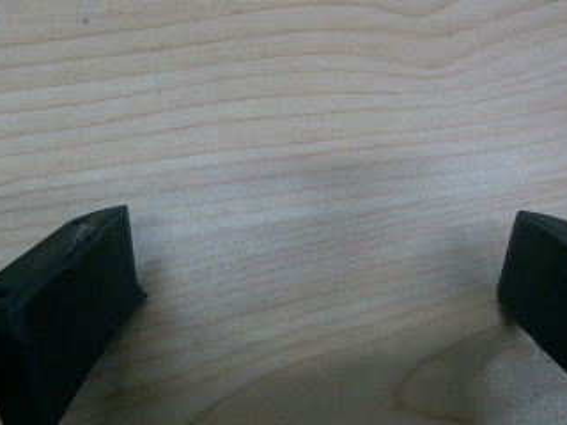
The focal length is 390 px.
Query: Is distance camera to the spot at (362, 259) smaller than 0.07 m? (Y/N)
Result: N
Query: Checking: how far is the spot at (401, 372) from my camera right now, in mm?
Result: I'd estimate 91 mm.
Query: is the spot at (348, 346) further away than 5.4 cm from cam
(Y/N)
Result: Y
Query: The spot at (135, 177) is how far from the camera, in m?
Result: Roughly 0.11 m from the viewpoint.
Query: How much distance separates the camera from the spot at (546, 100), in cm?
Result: Somewhere near 13 cm.
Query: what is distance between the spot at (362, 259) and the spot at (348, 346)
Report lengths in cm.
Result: Estimated: 2 cm.
